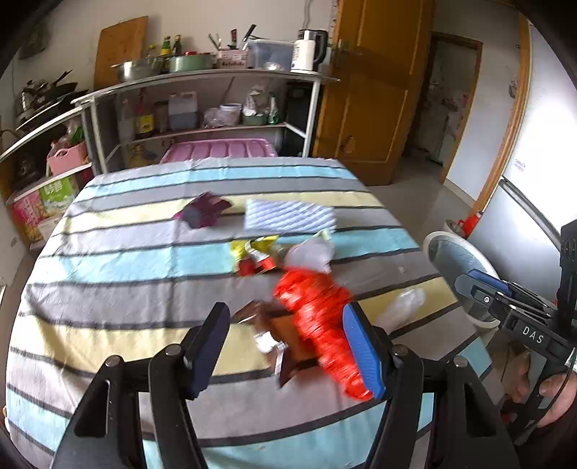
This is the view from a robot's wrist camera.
The point at (163, 88) and the point at (171, 367): distance?
(A) 24.4 inches
(B) 52.3 inches
=> B
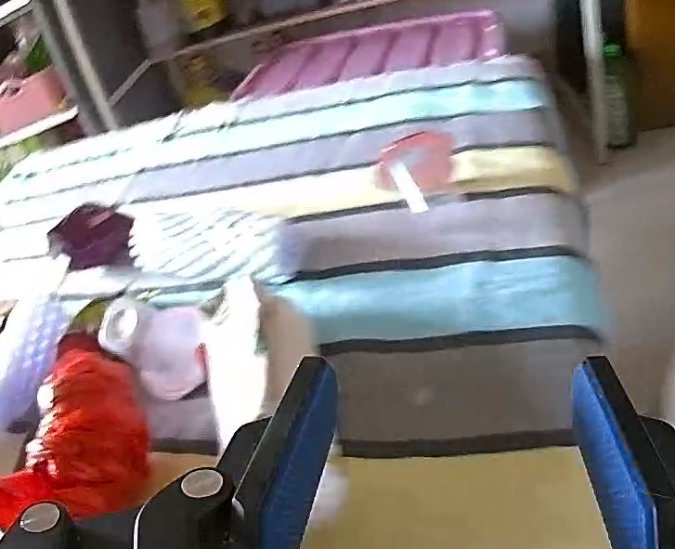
The point at (241, 19) and the point at (559, 522): distance?
(A) 34.5 inches
(B) 52.1 inches
=> B
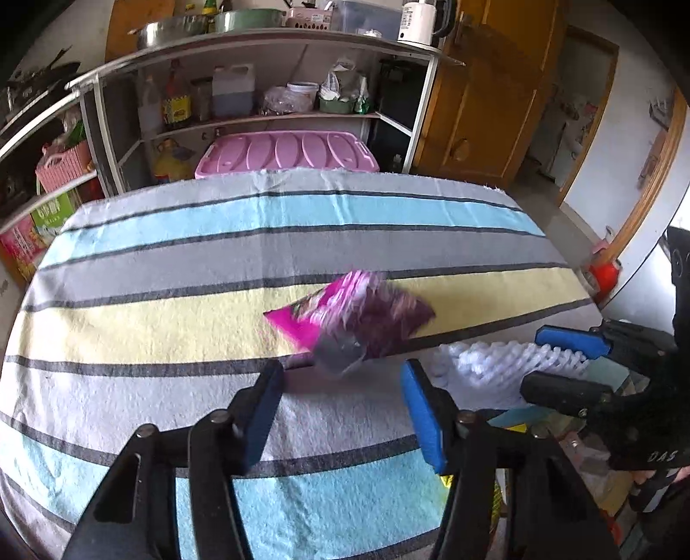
The point at (204, 286) and the point at (348, 478): distance?
(A) 5.2 inches
(B) 2.4 inches
=> A
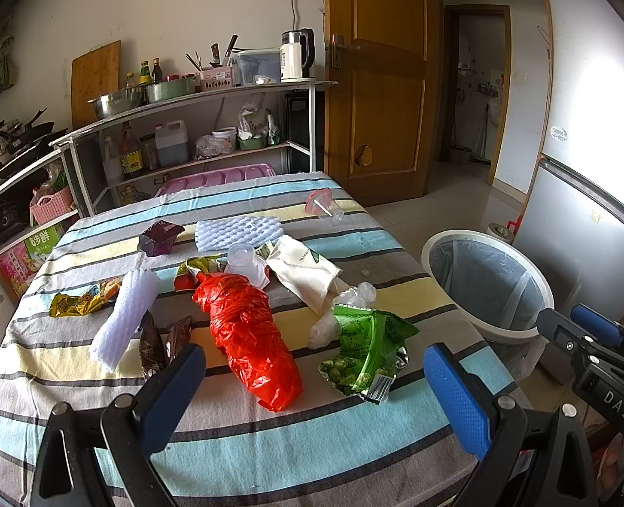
The point at (532, 240) and the point at (461, 470): distance?
(A) 6.5 inches
(B) 14.3 inches
(C) 31.3 inches
=> C
